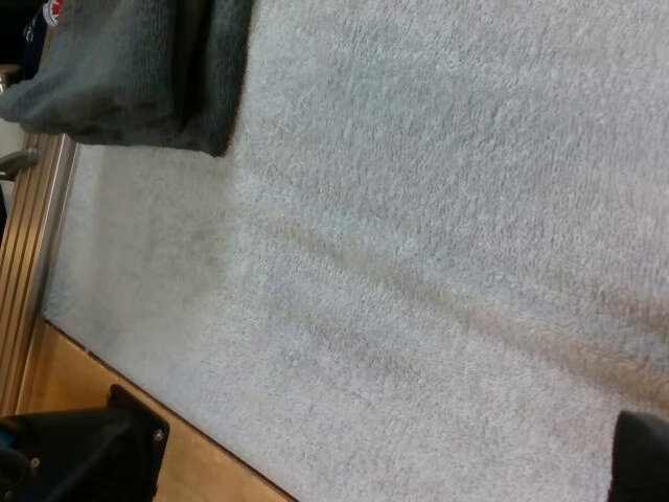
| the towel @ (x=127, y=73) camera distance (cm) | 40.0 |
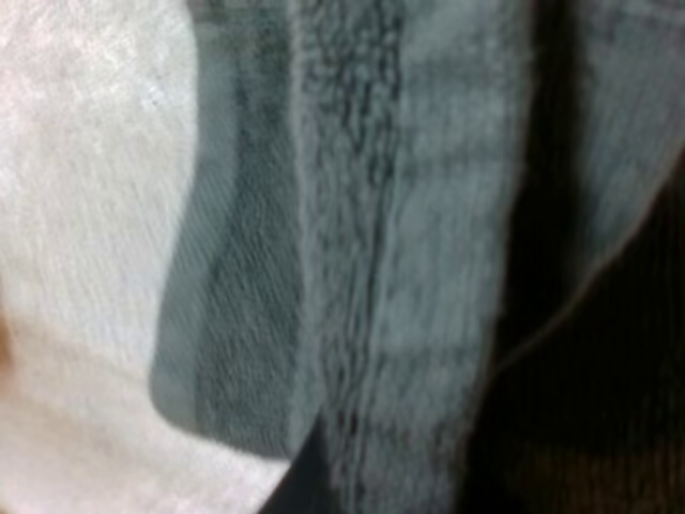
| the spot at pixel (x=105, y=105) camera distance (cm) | 24.3 |
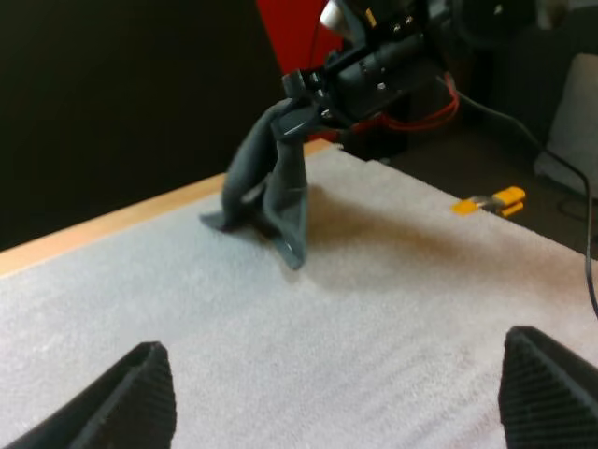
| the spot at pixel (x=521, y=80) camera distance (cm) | 147.1 |
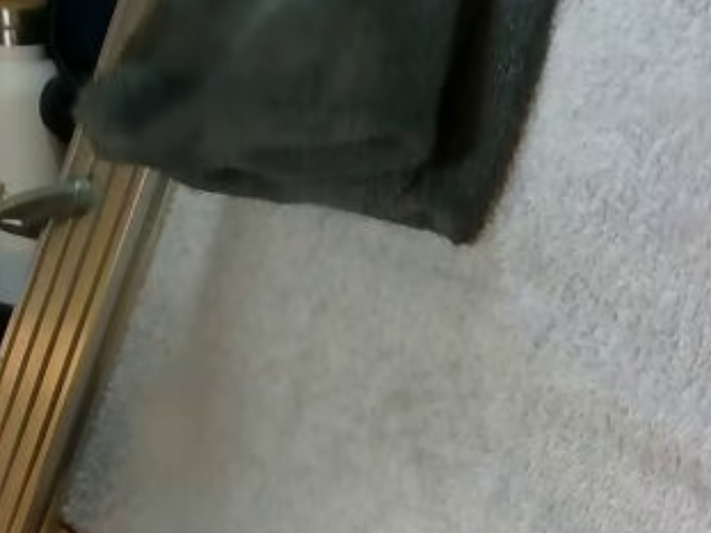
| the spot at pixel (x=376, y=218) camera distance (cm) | 50.2 |
